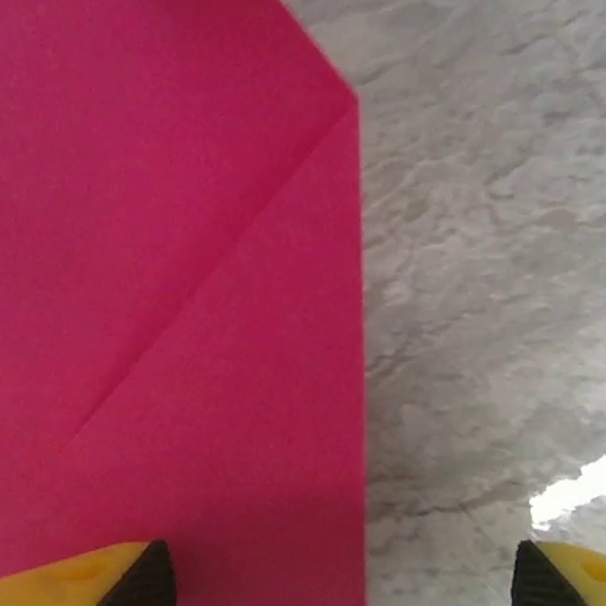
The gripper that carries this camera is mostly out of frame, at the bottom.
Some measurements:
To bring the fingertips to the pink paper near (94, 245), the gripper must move 44mm left, 41mm up and 37mm forward.
